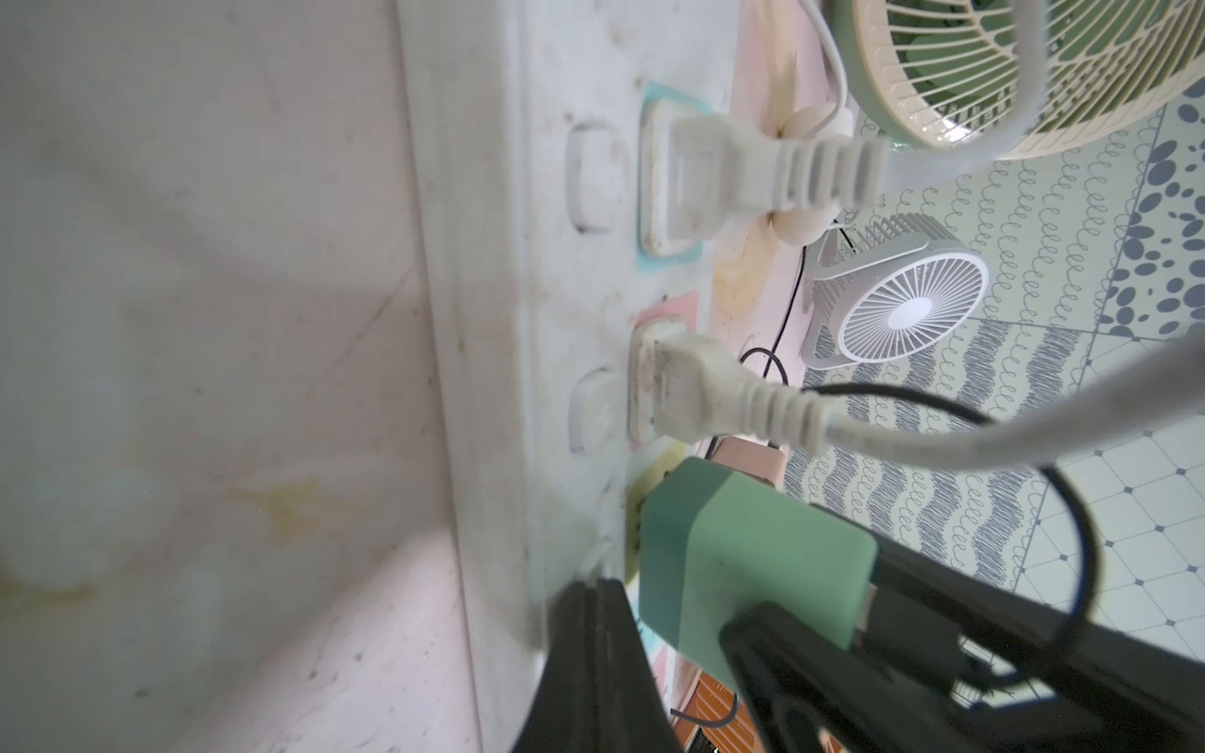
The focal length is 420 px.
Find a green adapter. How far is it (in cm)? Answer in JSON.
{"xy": [738, 547], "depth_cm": 9.1}
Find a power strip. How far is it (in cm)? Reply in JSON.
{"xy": [533, 82], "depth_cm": 5.4}
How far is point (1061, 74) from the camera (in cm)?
25.0
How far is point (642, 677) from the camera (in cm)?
6.8
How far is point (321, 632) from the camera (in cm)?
7.6
